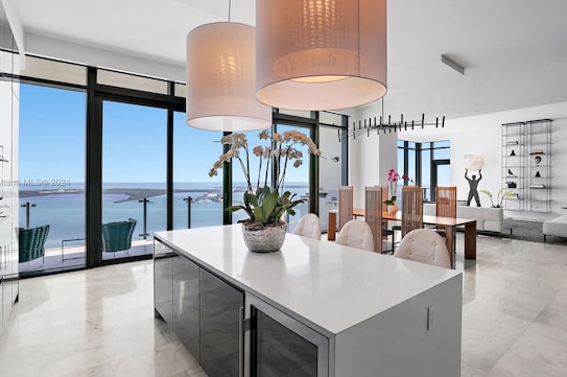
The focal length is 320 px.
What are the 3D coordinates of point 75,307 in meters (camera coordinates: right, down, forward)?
(-2.03, 1.16, 3.03)

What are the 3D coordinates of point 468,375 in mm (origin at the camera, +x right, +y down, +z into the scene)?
(1175, 1191, 2093)

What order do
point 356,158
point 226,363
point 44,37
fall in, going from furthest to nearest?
point 356,158 > point 44,37 > point 226,363

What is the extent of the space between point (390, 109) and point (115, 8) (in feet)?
18.5

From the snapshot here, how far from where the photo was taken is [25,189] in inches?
160

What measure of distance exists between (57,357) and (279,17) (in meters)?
2.64

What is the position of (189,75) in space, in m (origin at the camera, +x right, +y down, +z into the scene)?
(-0.64, -0.76, 2.09)

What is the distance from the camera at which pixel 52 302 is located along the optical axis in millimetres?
3136

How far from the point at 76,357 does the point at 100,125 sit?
310 cm

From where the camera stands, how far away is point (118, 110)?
4.59 metres

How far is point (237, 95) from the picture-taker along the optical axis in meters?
2.02

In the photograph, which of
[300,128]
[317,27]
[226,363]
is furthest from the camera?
[300,128]

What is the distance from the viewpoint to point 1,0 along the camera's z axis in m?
2.36

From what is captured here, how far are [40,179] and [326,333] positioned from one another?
184 inches

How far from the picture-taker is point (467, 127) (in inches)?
398

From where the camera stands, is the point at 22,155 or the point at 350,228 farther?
the point at 22,155

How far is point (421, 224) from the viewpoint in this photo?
4.52m

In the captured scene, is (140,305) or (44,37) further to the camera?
(44,37)

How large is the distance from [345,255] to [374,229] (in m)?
2.87

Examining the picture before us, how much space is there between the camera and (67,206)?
5207mm

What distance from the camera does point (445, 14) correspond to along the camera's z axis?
11.1 ft

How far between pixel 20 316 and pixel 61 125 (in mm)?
3182
